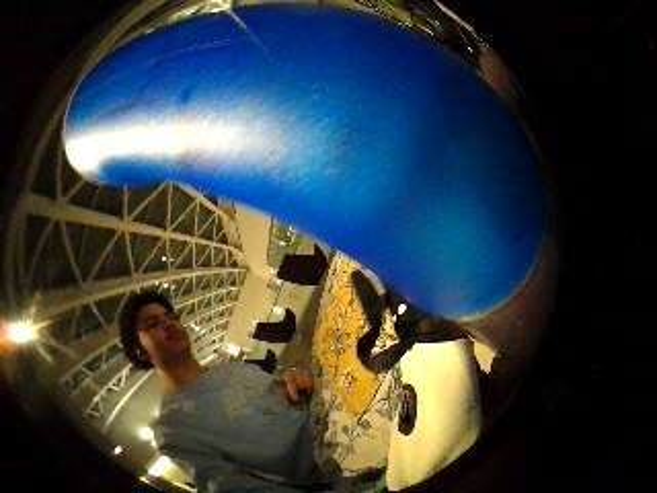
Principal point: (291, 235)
- Can you estimate how far the surface at x=329, y=311 is from the surface at x=269, y=364 in cm?
= 319.6
- Camera distance of the surface at x=329, y=311 in cm?
= 46.1
- As seen in the photo, which lies farther from the camera: the surface at x=331, y=313 or the surface at x=269, y=364?
= surface at x=269, y=364
